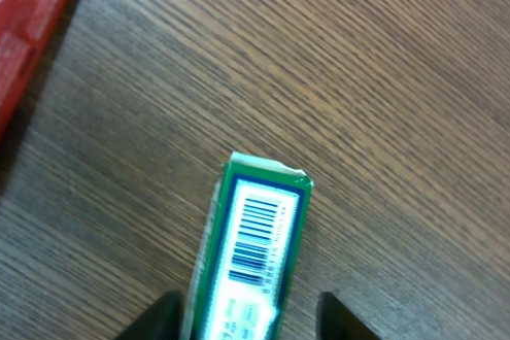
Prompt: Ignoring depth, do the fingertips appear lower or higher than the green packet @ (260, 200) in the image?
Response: Lower

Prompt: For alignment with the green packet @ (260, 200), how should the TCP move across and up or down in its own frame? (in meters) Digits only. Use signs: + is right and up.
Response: (0.003, 0.031)

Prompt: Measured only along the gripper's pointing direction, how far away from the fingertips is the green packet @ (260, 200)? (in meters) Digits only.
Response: 0.005

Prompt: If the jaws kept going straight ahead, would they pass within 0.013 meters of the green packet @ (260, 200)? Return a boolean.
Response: False

